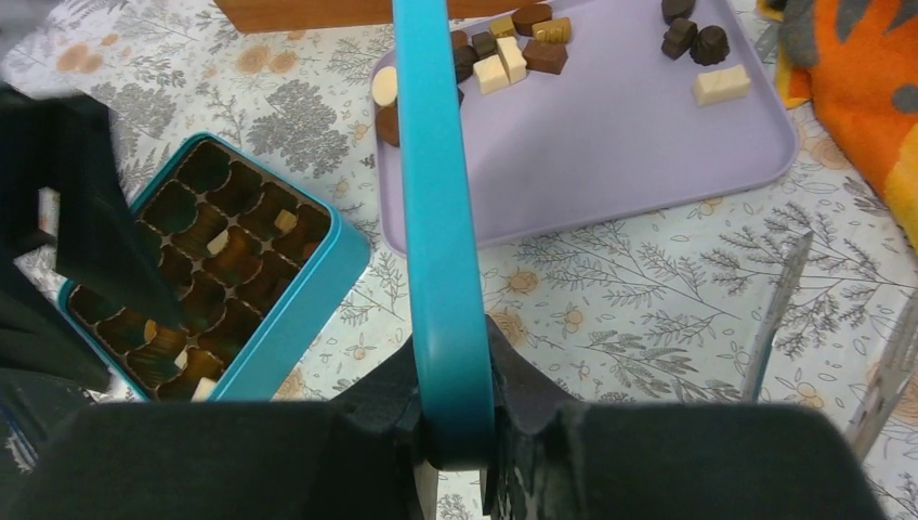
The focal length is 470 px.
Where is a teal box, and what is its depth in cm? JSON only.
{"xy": [259, 251], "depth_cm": 36.8}
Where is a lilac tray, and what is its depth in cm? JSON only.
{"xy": [594, 143], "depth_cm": 36.4}
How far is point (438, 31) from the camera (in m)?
0.091
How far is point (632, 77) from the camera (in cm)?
37.7
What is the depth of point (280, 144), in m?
0.445
